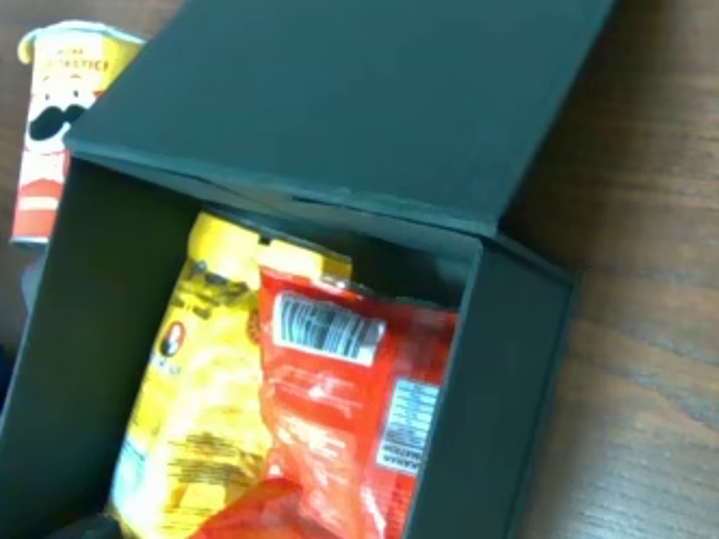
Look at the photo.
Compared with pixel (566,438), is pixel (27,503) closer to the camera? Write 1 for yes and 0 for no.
0
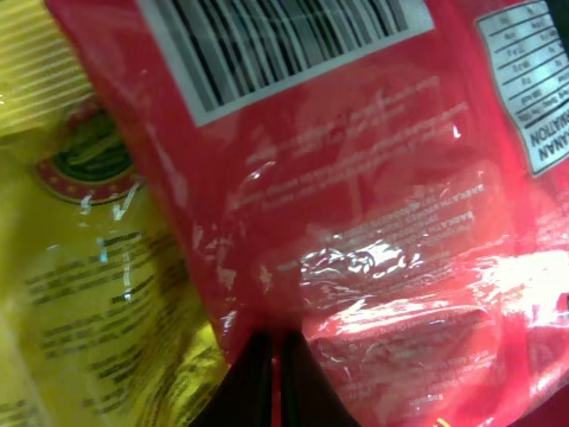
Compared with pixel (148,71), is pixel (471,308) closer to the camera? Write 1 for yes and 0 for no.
0
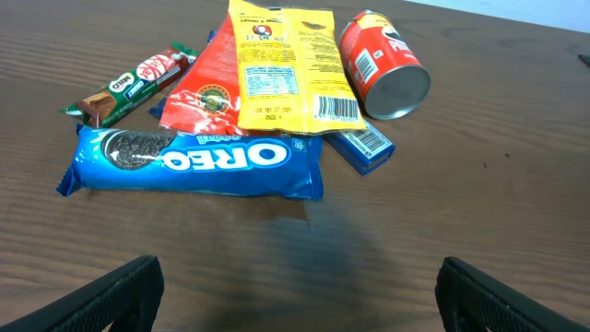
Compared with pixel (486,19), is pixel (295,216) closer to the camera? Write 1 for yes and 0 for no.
1
